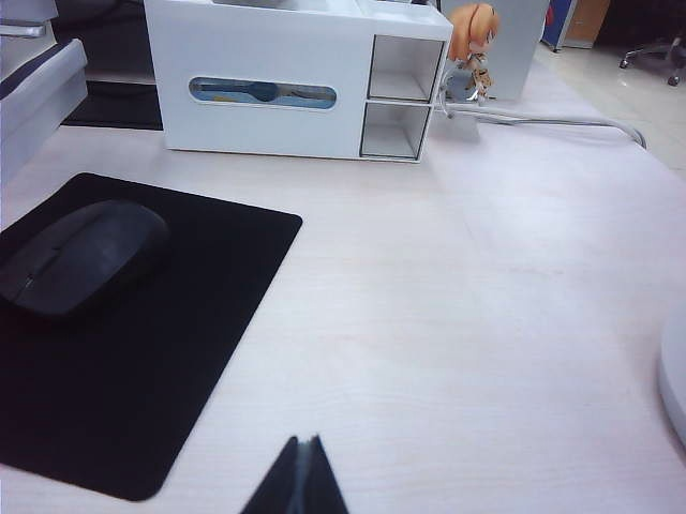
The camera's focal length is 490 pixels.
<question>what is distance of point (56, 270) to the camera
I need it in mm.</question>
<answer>262</answer>
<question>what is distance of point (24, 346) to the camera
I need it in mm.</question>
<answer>250</answer>
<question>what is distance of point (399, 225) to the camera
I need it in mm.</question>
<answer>380</answer>
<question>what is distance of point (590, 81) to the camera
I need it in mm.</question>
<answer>2777</answer>
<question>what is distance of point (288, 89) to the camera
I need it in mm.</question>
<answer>406</answer>
